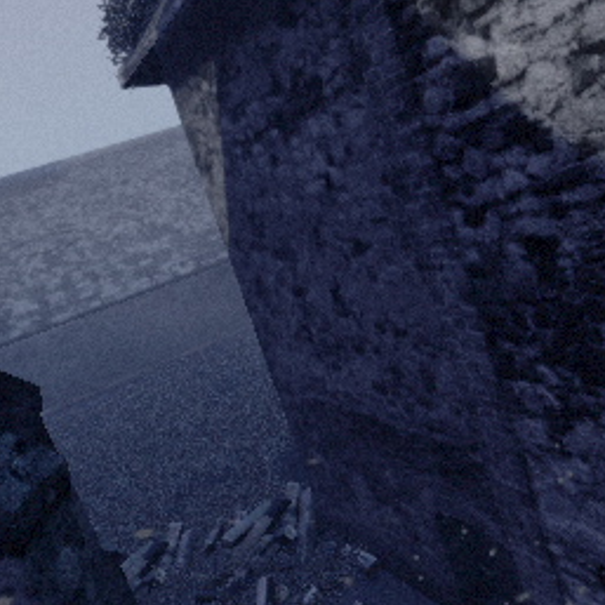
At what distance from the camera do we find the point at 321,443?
9984mm

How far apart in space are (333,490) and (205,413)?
8.61m

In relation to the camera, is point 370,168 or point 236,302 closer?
point 370,168

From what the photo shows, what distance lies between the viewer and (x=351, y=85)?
6.04 m

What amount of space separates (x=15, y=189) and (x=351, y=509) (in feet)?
89.6

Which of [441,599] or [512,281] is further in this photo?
[441,599]

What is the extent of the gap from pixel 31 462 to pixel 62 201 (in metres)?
30.0

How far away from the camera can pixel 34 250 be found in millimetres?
30134

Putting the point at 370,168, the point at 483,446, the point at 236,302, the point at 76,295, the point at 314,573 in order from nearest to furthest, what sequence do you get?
the point at 483,446 → the point at 370,168 → the point at 314,573 → the point at 76,295 → the point at 236,302

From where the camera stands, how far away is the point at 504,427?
4662 millimetres

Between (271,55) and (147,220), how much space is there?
2526cm

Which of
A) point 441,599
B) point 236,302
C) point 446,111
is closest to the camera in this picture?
point 446,111

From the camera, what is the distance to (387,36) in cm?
426

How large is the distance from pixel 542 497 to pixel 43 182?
31.9 meters

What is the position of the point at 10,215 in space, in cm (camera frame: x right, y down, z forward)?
(-1223, -365, 3144)

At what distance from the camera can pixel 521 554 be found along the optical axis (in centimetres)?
506

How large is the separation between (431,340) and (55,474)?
11.6 ft

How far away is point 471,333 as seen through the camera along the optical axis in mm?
4602

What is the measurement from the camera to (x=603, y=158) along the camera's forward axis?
3203 millimetres

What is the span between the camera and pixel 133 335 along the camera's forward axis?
1143 inches

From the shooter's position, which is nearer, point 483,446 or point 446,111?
point 446,111

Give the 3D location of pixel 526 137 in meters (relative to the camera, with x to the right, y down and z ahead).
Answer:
(1.06, -0.78, 3.57)

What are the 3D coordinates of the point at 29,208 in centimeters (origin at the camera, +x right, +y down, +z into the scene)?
(-1157, -399, 3180)
